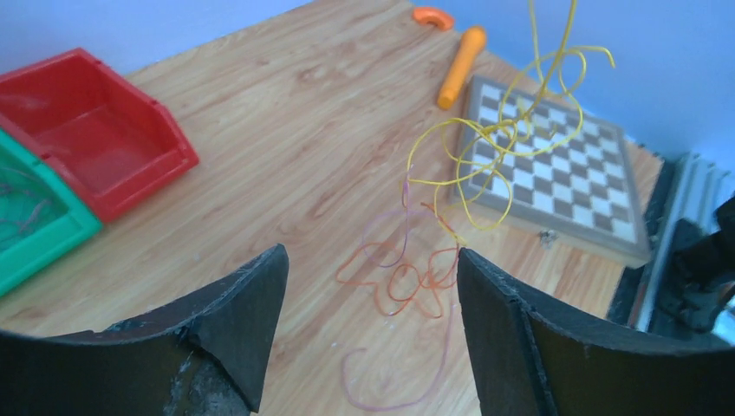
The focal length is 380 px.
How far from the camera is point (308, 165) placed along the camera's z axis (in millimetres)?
503

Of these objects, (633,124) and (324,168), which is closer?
(324,168)

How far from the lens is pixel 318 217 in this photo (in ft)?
1.518

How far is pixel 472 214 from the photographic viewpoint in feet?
1.699

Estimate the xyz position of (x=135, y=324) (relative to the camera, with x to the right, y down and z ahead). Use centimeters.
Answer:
(-4.8, 2.3, 7.5)

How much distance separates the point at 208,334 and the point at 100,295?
0.370 m

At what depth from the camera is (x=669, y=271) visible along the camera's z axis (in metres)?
0.526

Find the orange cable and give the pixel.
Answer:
(416, 277)

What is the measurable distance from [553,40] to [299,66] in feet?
1.707

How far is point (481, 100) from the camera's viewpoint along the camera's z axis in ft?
2.056

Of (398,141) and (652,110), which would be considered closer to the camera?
(398,141)

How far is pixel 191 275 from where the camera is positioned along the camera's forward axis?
0.391m

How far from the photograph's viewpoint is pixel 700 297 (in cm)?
50.6

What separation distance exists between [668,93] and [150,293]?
0.889 meters

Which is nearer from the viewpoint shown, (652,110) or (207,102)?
(207,102)

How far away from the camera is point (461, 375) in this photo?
0.394 metres

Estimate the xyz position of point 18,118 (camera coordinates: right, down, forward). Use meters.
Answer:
(-0.395, -0.103, 0.412)

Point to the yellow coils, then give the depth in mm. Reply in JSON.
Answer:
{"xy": [494, 139], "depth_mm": 577}

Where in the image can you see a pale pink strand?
(421,399)

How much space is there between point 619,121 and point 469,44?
0.361 metres
